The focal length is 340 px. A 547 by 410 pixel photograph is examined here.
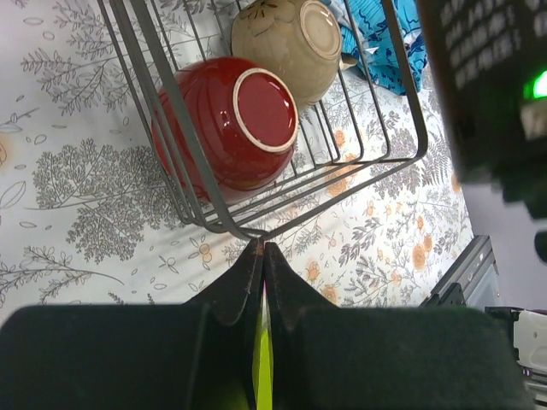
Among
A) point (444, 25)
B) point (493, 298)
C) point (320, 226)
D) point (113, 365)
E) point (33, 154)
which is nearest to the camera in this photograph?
point (113, 365)

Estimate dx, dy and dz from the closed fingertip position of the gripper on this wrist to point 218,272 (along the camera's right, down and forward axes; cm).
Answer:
(-4.1, 3.9, 14.5)

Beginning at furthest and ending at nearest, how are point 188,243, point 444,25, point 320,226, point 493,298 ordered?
1. point 493,298
2. point 320,226
3. point 188,243
4. point 444,25

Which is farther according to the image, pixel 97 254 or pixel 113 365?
pixel 97 254

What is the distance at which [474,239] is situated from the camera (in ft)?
2.24

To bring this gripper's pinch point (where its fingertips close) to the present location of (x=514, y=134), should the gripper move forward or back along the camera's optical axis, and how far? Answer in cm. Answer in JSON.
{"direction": "back", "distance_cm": 9.6}

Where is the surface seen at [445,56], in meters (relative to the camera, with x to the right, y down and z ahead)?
(0.034, -0.028, 0.062)

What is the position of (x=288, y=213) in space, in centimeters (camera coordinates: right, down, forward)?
(2.3, 0.6, 35.6)

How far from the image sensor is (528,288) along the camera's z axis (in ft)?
2.29

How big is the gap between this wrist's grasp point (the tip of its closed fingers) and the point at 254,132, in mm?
99

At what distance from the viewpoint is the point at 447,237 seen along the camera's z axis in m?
0.59

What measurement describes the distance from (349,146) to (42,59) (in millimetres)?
337

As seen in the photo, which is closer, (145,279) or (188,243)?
(145,279)

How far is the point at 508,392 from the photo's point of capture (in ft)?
0.10

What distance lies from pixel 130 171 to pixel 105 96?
0.06 meters

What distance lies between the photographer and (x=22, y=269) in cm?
20.7

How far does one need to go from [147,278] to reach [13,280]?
83 millimetres

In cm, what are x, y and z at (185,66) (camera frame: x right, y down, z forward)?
(-7.2, -12.6, 29.5)

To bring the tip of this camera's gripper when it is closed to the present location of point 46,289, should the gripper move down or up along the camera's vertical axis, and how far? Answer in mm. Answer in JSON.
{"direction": "down", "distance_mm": 35}

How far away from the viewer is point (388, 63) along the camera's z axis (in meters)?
0.47

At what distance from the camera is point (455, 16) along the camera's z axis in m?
0.06

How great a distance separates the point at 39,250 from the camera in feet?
0.70

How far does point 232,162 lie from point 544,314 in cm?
43.0

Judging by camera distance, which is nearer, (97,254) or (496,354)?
(496,354)

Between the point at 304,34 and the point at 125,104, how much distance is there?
15.6cm

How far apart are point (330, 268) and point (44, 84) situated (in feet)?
1.04

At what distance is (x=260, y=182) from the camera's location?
24.2cm
